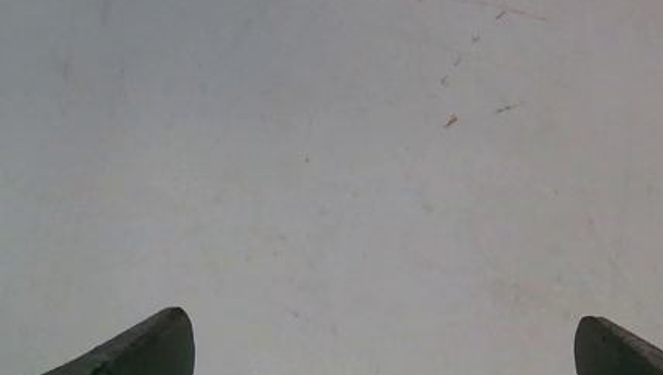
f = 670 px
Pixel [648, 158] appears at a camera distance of 0.351 meters.
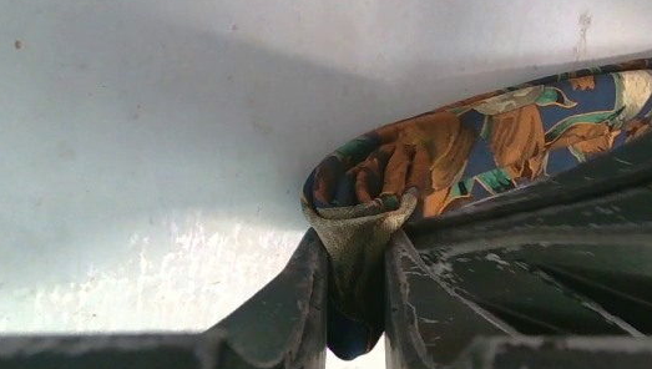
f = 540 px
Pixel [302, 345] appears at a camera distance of 0.070 meters.
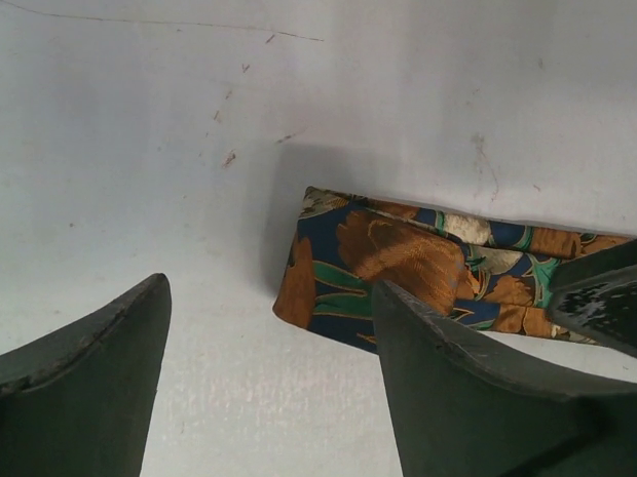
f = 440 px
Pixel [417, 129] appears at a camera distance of 0.250 meters.
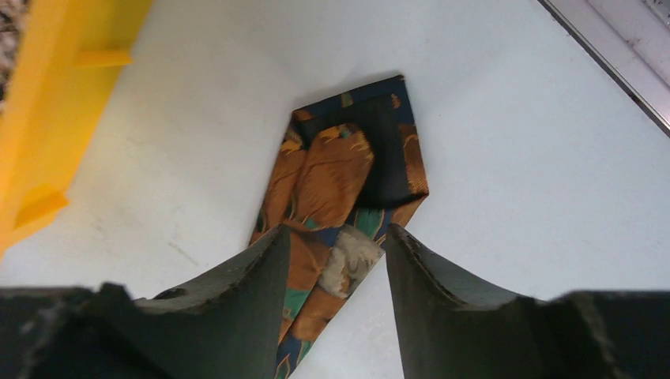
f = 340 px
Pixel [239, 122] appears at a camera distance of 0.187 meters.
